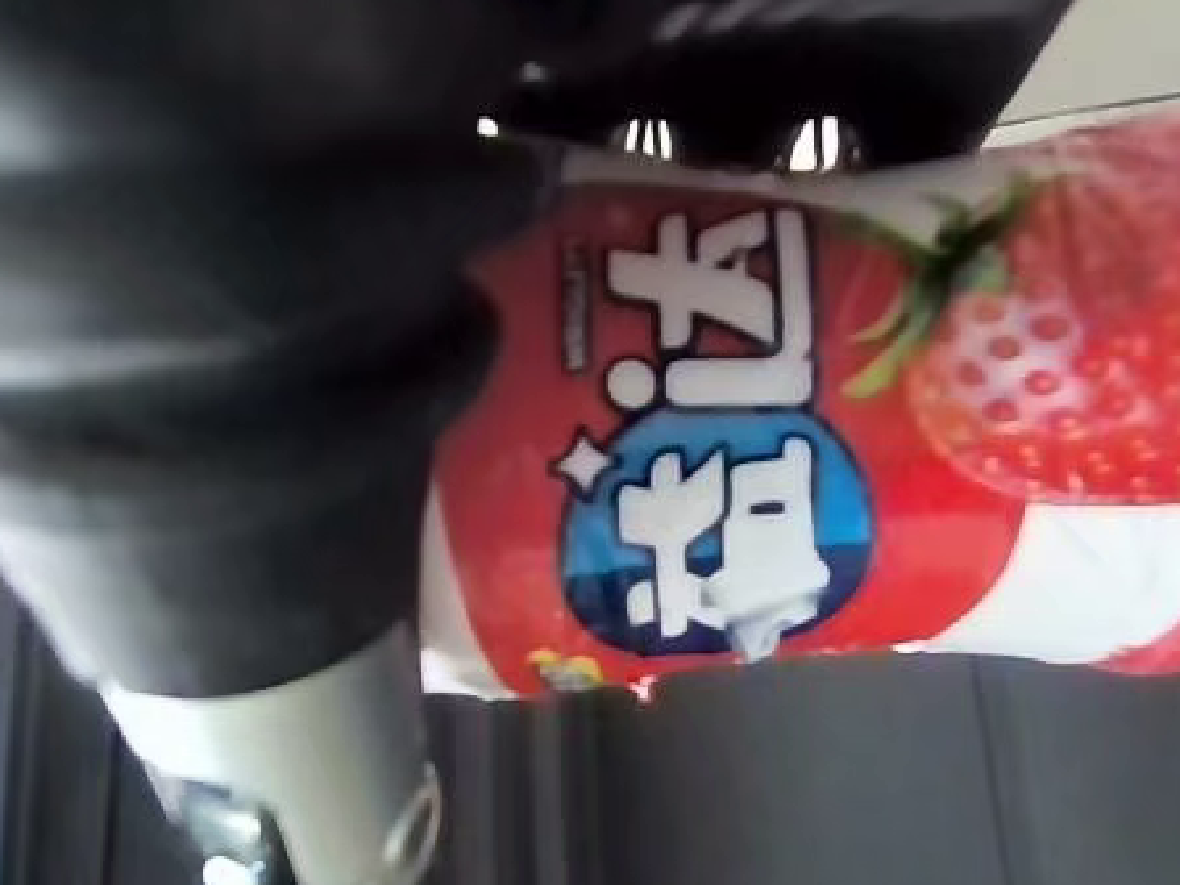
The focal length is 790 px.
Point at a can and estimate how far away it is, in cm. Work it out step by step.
Position in the image: (1015, 401)
Edge pixels: (880, 174), (896, 645)
Size in the image = √((896 - 880)² + (645 - 174)²) = 471 px
Physical size ≈ 5.1 cm
Depth = focal length × physical size / size in the image = 790 × 5.1 / 471 = 8.6 cm
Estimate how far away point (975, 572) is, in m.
0.084
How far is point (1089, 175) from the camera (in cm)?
8.0
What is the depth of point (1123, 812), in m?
0.478
